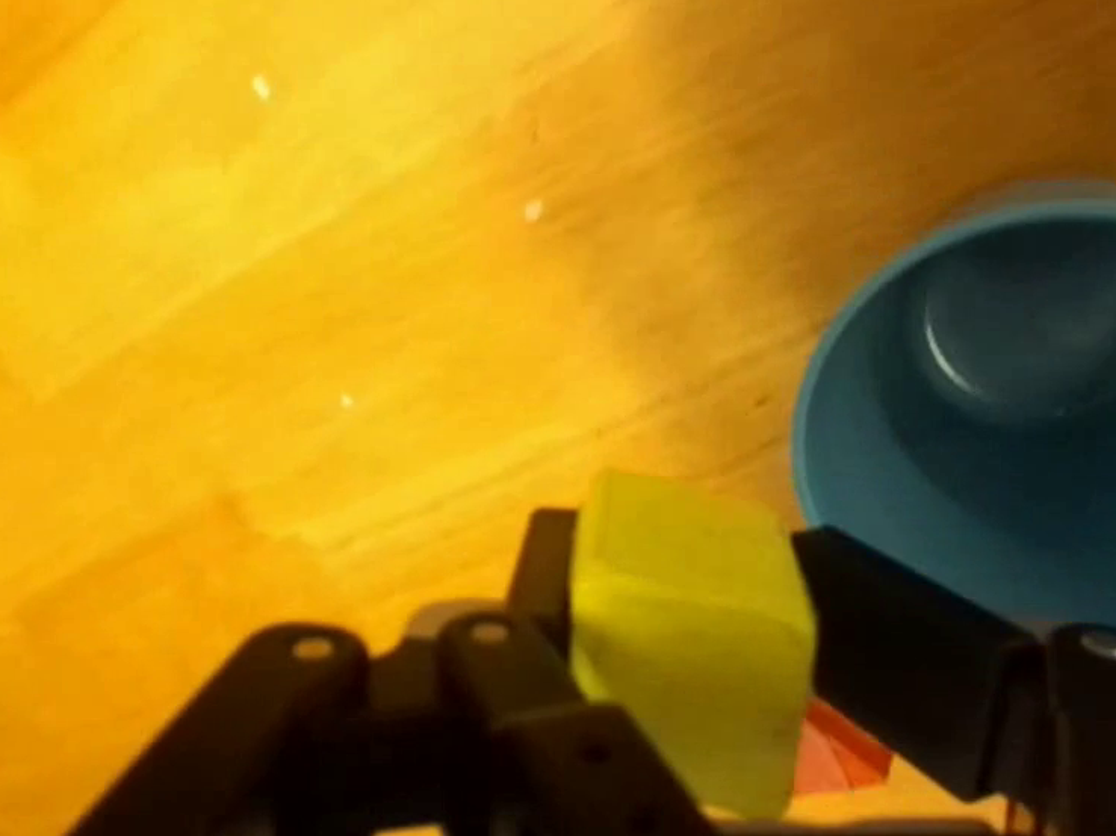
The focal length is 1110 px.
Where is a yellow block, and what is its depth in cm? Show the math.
Location: (690, 596)
Edge pixels: (574, 623), (809, 666)
Size in pixels = √((809 - 574)² + (666 - 623)²) = 239 px
Actual size ≈ 2.8 cm
Distance from the camera = focal length × actual size / size in pixels = 1110 × 2.8 / 239 = 13.0 cm
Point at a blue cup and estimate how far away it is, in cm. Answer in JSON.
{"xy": [1072, 414], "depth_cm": 25.4}
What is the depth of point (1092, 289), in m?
0.242
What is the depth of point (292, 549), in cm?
37.2
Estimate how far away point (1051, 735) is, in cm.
10.2
